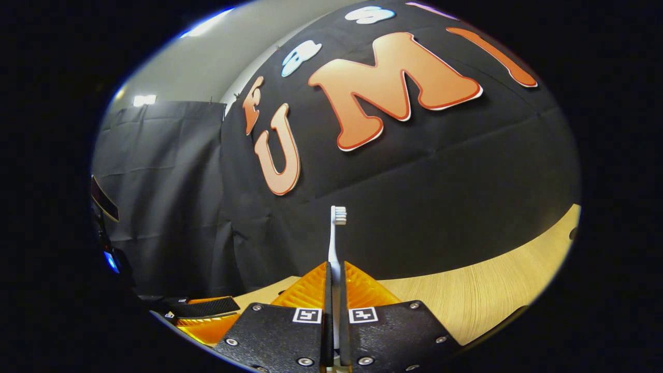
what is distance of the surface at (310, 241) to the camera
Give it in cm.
The depth is 46.9 centimetres.
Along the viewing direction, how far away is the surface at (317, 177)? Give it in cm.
The depth is 41.8 centimetres.
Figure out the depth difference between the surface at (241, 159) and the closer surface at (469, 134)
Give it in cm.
52.9 centimetres, approximately.
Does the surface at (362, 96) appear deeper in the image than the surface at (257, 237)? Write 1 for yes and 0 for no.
0
